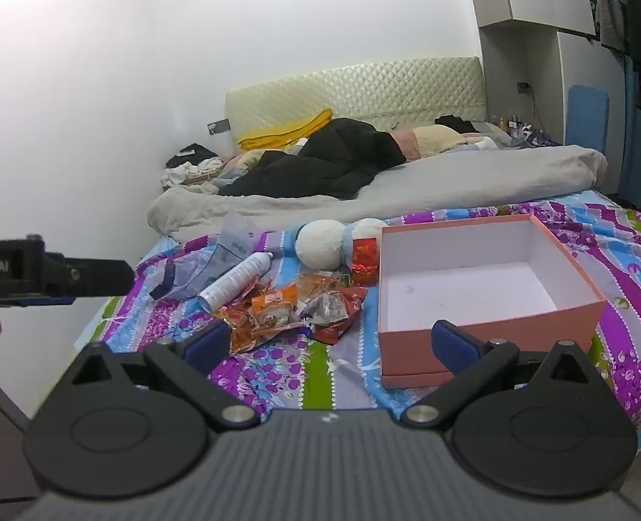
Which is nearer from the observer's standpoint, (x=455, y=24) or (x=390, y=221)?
(x=390, y=221)

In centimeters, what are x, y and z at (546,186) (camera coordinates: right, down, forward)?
(73.2, -23.6, 80.8)

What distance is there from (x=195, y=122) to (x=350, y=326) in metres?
2.176

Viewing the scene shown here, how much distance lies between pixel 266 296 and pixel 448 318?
1.173 ft

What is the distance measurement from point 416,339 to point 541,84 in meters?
2.249

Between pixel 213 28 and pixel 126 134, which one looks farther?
pixel 213 28

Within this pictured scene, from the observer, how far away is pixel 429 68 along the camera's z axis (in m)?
1.733

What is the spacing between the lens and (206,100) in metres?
2.009

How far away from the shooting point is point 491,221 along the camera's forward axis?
57.6 cm

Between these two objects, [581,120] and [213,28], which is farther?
[213,28]

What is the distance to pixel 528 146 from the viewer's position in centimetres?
116.6

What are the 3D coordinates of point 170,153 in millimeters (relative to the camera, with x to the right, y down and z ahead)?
(-1096, -766, 2010)

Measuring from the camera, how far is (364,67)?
5.865 feet

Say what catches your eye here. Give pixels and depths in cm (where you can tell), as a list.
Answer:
- red packet (363, 260): 66.2 cm
- white spray can (237, 281): 71.5 cm
- white-and-blue plush toy (326, 243): 69.8 cm
- clear plastic bag (208, 262)

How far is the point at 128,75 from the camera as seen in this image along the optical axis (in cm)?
145.8

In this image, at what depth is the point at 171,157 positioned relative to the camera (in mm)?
2017

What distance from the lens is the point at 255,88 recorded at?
1.906 m

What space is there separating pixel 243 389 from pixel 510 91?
2.440m
